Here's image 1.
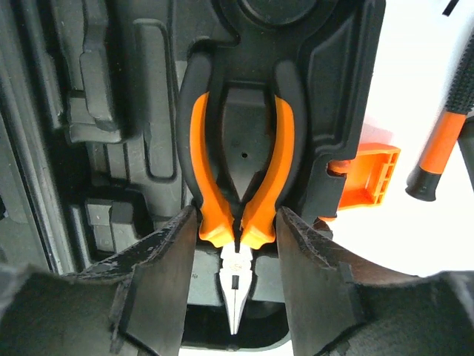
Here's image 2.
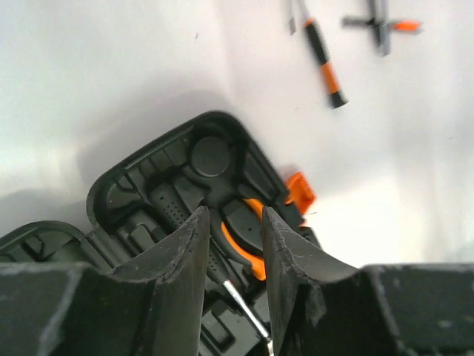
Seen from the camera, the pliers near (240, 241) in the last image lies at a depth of 269 mm.
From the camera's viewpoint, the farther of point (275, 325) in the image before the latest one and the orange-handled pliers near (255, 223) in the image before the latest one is point (275, 325) in the image before the latest one.
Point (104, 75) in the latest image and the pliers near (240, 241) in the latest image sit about 184 mm from each other.
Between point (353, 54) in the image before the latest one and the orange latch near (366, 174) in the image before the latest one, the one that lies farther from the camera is the orange latch near (366, 174) in the image before the latest one.
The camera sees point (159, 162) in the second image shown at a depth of 227 mm.
